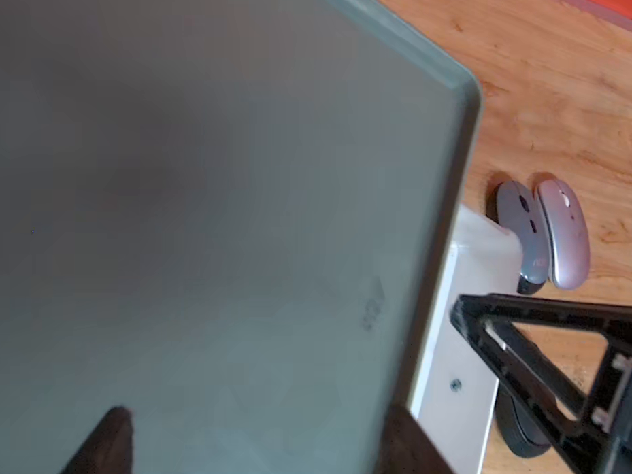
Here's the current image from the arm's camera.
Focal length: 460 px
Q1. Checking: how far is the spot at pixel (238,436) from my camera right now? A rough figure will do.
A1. It's 15 cm away.

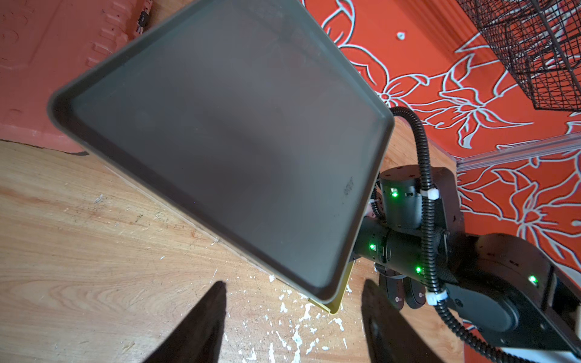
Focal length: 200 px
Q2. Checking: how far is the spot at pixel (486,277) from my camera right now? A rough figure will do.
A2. It's 18 cm away.

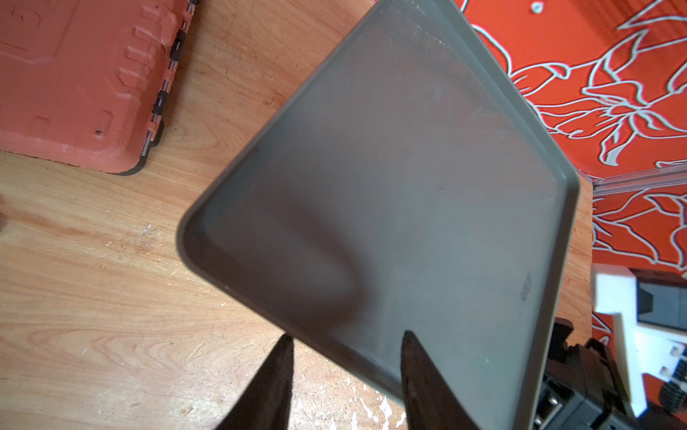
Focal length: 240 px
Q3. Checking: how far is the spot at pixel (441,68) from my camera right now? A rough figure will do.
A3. It's 16 cm away.

